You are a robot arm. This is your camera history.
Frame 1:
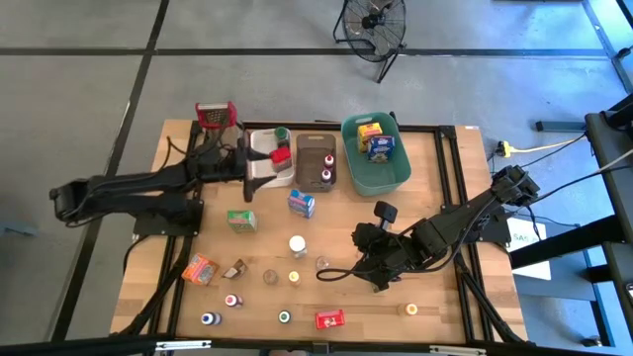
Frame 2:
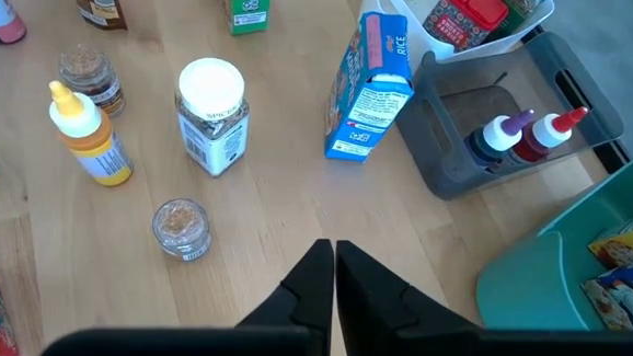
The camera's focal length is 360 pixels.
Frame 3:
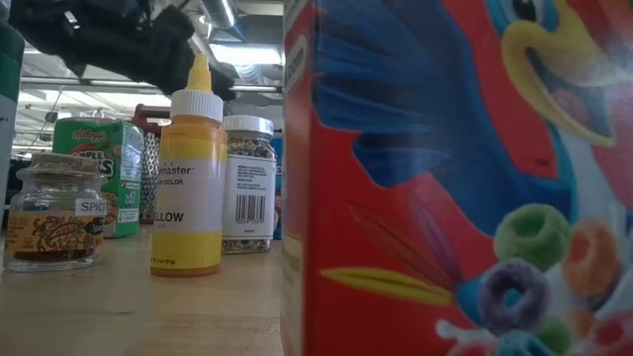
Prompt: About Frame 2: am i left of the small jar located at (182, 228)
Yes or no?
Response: no

